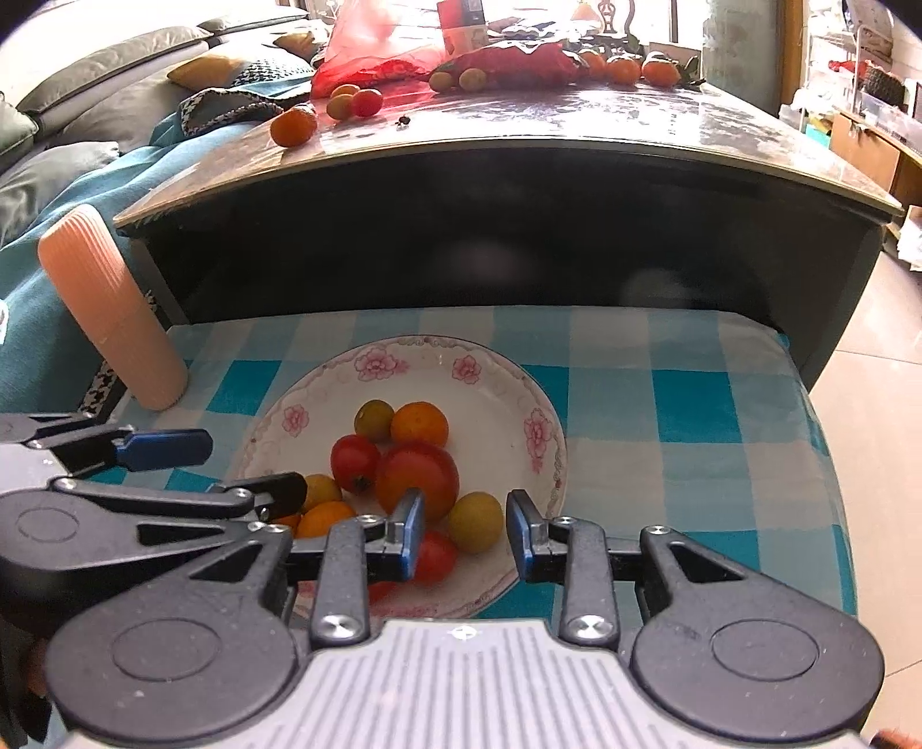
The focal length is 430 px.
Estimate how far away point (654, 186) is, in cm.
21.1
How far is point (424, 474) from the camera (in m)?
0.197
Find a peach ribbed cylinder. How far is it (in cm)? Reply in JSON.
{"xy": [110, 311], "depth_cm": 23.1}
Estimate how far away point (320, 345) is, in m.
0.330
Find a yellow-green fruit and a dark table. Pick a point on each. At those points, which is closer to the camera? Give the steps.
Yellow-green fruit: at (476, 522), depth ≈ 19.4 cm
Dark table: at (519, 219), depth ≈ 25.1 cm
Compare the depths: 19.4 < 25.1
Closer: yellow-green fruit
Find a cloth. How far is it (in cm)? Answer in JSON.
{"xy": [692, 404], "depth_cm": 24.4}
